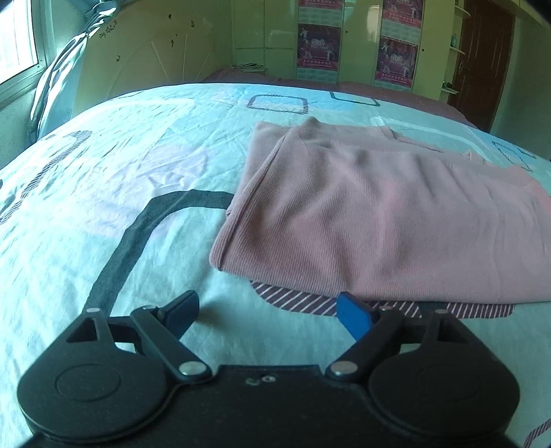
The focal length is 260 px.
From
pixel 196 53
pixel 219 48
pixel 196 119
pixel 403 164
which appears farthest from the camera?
pixel 219 48

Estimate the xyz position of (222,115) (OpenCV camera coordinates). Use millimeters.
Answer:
(-75, -187, 369)

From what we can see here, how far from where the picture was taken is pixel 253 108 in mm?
392

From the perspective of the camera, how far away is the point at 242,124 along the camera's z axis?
0.34 m

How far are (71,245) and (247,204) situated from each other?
0.521ft

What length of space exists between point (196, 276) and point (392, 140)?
1.070 ft

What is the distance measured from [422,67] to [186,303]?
272.3cm

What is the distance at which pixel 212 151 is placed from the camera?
283 mm

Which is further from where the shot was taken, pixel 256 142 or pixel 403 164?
pixel 256 142

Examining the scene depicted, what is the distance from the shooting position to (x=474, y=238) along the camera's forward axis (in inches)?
7.09

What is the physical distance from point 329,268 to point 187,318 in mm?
96

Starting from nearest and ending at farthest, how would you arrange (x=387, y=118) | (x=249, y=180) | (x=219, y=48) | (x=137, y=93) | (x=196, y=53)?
(x=249, y=180) → (x=387, y=118) → (x=137, y=93) → (x=196, y=53) → (x=219, y=48)

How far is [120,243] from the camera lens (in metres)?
0.18

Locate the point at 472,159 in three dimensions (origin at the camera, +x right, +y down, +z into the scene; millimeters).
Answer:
(339, -125, 317)

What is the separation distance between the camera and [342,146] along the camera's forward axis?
287 mm

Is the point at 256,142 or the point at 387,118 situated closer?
the point at 256,142

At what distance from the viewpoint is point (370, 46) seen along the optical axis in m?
1.73

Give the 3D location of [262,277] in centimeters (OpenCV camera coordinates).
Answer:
(-0.5, 2.7, 16.1)

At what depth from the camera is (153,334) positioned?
7.4 centimetres

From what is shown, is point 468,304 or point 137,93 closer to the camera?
point 468,304

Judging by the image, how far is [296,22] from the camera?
1.69 meters

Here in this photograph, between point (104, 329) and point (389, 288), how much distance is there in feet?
0.53

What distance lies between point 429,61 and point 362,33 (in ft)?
2.33
